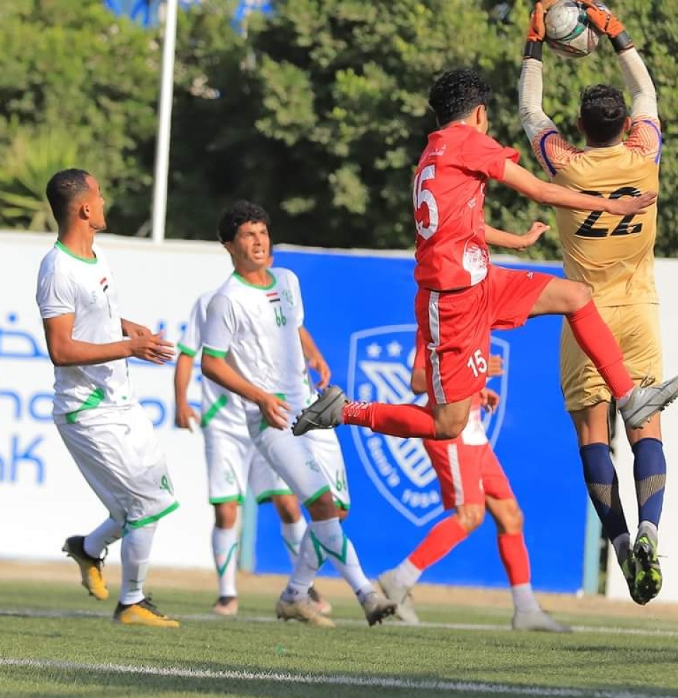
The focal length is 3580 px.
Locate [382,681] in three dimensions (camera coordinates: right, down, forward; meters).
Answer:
(0.16, 1.18, 12.70)

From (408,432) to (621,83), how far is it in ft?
67.4

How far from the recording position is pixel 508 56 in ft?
128

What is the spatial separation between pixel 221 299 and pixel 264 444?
87 centimetres

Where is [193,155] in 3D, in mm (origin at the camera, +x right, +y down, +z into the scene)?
(-1982, -2641, 48652)

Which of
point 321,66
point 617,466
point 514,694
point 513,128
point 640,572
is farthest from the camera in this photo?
point 321,66

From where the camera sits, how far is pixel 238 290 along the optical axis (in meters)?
19.9

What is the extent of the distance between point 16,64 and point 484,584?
24.4 metres

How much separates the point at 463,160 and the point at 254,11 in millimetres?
33004

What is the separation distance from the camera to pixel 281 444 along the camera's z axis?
19.2 m

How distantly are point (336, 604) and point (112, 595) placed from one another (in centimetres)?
199

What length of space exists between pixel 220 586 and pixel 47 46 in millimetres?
29851

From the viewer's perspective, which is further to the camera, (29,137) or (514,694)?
(29,137)

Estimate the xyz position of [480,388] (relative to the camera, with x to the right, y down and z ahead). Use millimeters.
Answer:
(618, 171, 15623)

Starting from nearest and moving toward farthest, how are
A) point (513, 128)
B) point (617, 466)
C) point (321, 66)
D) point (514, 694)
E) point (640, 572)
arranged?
point (514, 694), point (640, 572), point (617, 466), point (513, 128), point (321, 66)

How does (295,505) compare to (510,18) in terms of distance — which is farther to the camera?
(510,18)

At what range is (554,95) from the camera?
35972mm

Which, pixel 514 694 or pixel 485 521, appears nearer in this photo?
pixel 514 694

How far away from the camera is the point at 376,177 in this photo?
43.0m

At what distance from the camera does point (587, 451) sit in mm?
16404

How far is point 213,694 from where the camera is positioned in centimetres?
1167

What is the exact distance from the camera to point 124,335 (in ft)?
60.1

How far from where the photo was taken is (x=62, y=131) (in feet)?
159
